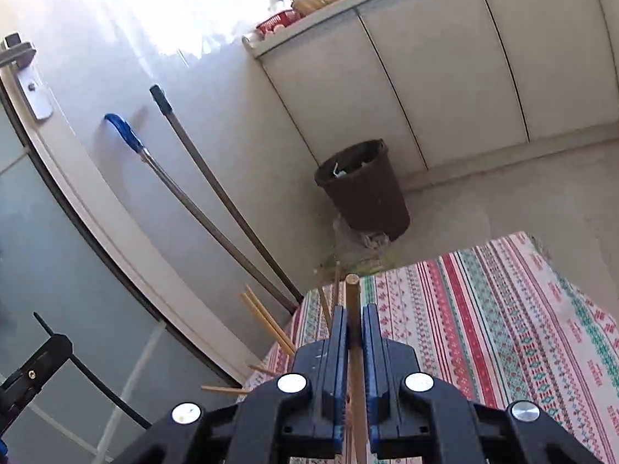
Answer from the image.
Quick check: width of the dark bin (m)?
0.217 m
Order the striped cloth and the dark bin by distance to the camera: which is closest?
The striped cloth
